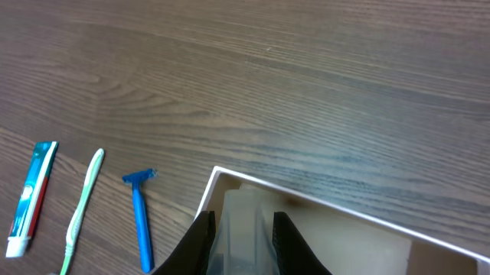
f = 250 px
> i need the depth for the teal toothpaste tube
11.8 in.
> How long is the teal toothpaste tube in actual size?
5.7 in.
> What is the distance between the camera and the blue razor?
11.8 in.
